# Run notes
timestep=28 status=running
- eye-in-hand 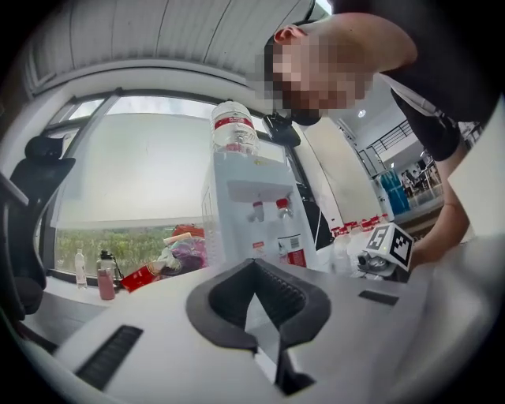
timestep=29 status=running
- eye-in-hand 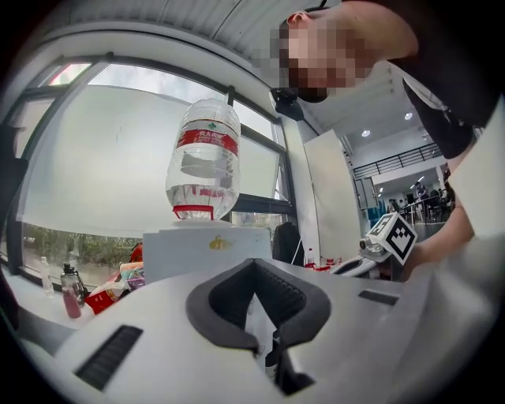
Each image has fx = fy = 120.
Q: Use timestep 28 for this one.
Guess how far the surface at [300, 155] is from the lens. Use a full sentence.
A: The distance between the lens and the surface at [300, 155] is 1.551m.
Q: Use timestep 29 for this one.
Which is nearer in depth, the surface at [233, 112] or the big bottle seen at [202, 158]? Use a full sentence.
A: Comparing how far the surface at [233, 112] and the big bottle seen at [202, 158] are from the camera, the nearer is the big bottle seen at [202, 158].
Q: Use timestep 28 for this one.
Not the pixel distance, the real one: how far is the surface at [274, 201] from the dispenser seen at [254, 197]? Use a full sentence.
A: The vector from the surface at [274, 201] to the dispenser seen at [254, 197] has a length of 0.067m.
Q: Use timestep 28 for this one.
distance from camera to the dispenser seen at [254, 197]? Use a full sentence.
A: Looking through the camera, the dispenser seen at [254, 197] is about 0.315m away.
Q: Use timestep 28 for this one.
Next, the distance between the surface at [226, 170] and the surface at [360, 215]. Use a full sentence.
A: The distance of the surface at [226, 170] from the surface at [360, 215] is about 1.293m.
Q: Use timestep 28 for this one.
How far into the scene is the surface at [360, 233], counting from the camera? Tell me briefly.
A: The depth of the surface at [360, 233] is 0.525m.
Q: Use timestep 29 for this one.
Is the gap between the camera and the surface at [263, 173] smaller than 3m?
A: yes
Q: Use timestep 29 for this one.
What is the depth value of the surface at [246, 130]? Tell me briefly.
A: The depth of the surface at [246, 130] is 1.188m.
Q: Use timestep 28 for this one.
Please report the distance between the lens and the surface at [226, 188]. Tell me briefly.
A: The depth of the surface at [226, 188] is 0.274m.
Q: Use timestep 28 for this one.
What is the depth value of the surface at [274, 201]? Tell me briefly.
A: The depth at the surface at [274, 201] is 0.342m.
